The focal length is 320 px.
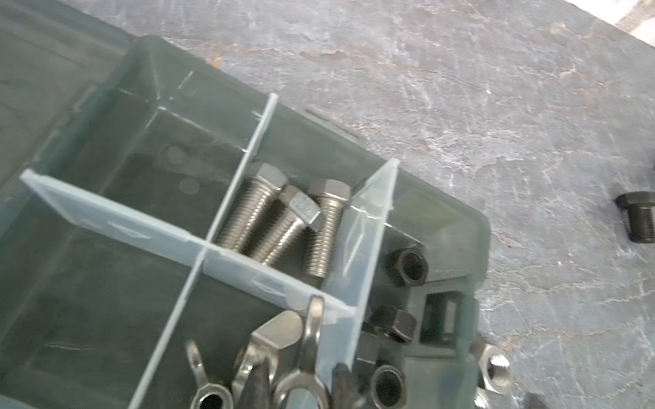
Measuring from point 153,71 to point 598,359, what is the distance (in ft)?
1.10

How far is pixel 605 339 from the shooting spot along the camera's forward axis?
257 mm

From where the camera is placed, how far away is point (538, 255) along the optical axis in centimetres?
25.9

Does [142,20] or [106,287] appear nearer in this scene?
[106,287]

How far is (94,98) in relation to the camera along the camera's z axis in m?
0.12

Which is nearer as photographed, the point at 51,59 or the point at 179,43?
the point at 51,59

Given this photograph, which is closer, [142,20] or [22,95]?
[22,95]

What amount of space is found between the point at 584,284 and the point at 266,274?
0.876ft

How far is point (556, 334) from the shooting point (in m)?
0.24

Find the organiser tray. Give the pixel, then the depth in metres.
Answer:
[444, 218], 0.190 metres

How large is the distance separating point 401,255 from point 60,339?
0.17m

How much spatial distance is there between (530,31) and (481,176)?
0.21 m

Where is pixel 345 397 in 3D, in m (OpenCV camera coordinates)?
(0.004, 0.043, 0.078)

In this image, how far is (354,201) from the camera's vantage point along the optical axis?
17.9 centimetres

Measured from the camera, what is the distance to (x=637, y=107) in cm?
39.6

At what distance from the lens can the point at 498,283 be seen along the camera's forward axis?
236mm

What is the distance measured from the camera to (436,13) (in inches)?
12.32

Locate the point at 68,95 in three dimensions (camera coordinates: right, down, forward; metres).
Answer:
(-0.142, -0.056, 0.162)
